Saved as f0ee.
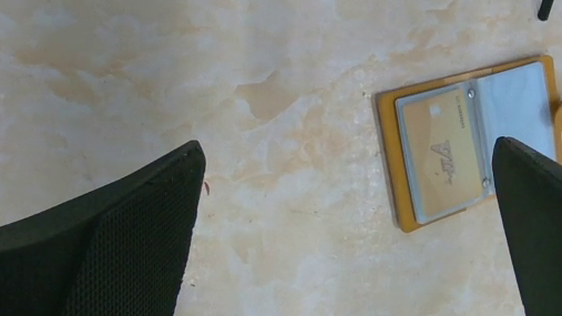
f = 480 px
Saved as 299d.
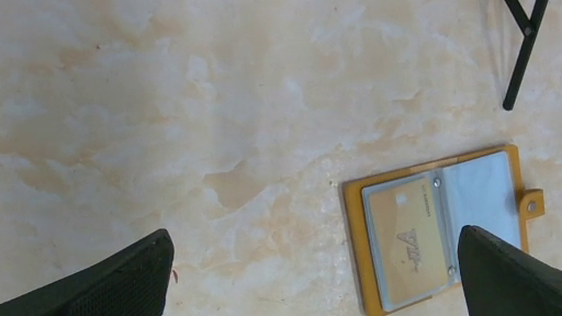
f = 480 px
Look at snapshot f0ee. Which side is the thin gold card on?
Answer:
right
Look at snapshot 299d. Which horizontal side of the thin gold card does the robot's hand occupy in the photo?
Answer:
left
